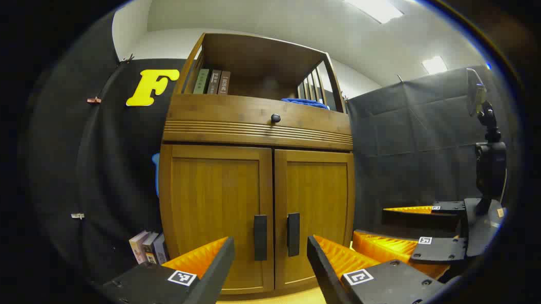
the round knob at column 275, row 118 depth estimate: 42.1 cm.
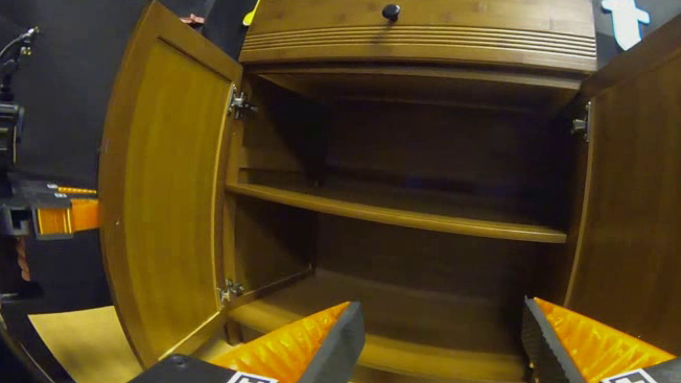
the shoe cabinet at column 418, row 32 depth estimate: 44.2 cm.
